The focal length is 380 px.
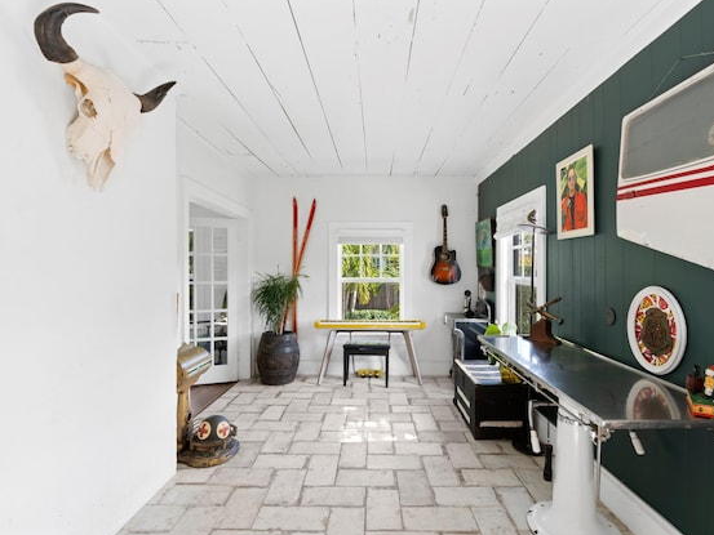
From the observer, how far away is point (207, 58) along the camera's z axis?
2097 millimetres

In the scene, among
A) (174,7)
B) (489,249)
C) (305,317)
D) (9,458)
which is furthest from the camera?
(305,317)

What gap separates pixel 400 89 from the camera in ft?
7.90

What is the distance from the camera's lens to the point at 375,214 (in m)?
4.67

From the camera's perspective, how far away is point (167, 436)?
230 cm

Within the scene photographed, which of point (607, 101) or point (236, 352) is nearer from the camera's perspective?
point (607, 101)

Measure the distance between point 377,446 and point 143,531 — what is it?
1.45 meters

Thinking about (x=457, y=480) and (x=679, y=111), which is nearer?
(x=679, y=111)

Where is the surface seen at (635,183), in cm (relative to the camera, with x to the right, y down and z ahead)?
(120, -36, 160)

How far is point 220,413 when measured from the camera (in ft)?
11.4

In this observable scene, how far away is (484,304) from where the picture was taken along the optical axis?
407 centimetres

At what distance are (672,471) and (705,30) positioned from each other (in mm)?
1751

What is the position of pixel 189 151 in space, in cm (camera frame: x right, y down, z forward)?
(-136, -95, 319)

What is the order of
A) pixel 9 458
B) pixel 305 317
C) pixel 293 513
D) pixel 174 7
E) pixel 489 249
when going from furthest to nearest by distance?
pixel 305 317 → pixel 489 249 → pixel 293 513 → pixel 174 7 → pixel 9 458

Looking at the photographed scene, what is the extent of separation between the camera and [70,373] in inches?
61.8

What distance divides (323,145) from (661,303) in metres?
2.82

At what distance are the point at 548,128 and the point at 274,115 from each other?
1.98 m

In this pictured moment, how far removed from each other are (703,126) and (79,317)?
8.06ft

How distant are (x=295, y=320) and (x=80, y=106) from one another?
336cm

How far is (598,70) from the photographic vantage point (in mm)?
2029

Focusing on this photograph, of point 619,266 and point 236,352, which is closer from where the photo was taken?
point 619,266

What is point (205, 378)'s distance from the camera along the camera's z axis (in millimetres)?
4418

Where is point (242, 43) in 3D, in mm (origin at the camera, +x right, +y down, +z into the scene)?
(-571, -1124, 1944)
